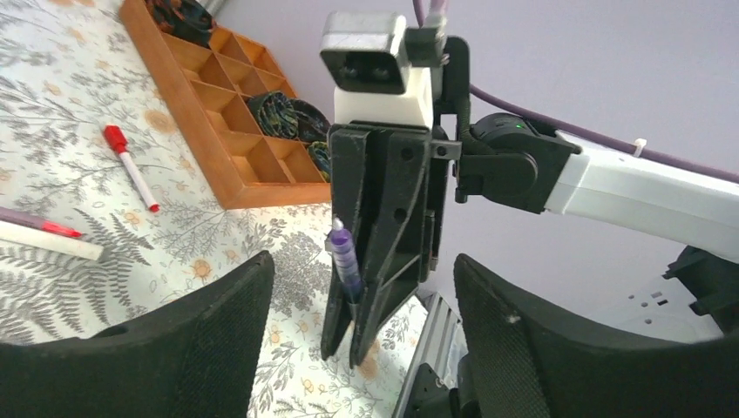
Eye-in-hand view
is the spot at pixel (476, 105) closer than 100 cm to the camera yes
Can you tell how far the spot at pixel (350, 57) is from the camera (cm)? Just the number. 18
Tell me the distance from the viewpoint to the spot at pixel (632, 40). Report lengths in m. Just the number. 0.56
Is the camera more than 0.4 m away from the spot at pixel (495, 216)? yes
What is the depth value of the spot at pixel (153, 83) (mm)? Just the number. 500
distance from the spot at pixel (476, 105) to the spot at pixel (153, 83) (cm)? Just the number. 50
